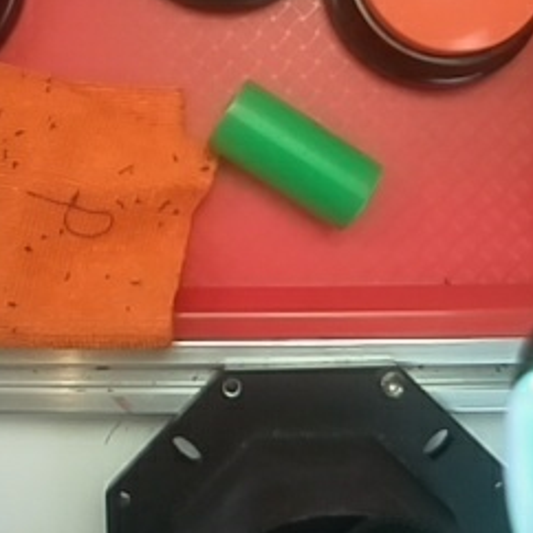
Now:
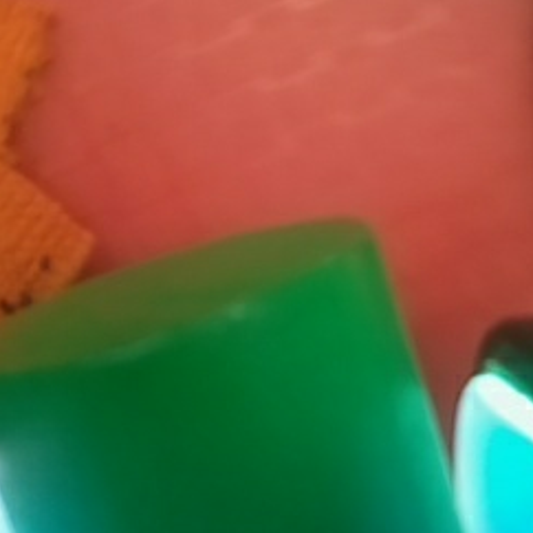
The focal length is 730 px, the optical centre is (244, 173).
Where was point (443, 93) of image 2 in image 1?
[306, 56]
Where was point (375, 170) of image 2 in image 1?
[295, 89]
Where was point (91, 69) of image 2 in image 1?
[195, 97]
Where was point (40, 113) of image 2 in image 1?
[186, 117]
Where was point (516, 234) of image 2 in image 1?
[351, 89]
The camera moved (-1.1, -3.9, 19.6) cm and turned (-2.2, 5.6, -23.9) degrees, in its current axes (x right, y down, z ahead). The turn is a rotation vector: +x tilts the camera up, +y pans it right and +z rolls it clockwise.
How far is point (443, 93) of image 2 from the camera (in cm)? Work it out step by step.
Match in image 1: (306, 56)
Lens distortion: small
With the camera's turn undone = (306, 56) rotated by (2.2, -5.6, 23.9) degrees = (284, 49)
Shift in x = 284 - 443 = -159 px
Pixels from centre = 284 - 244 = 40 px
Depth = (focal length * move right - pixels from centre * move ahead) / shift = (730 * (-1.1) - 40 * 19.6) / (-159) = (-803 - 784) / (-159) = -1587 / (-159) = 10.0 cm
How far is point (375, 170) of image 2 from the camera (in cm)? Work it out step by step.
Match in image 1: (295, 89)
Lens distortion: small
With the camera's turn undone = (295, 89) rotated by (2.2, -5.6, 23.9) degrees = (261, 75)
Shift in x = 261 - 375 = -114 px
Pixels from centre = 261 - 244 = 17 px
Depth = (focal length * move right - pixels from centre * move ahead) / shift = (730 * (-1.1) - 17 * 19.6) / (-114) = (-803 - 333.2) / (-114) = -1136.2 / (-114) = 10.0 cm
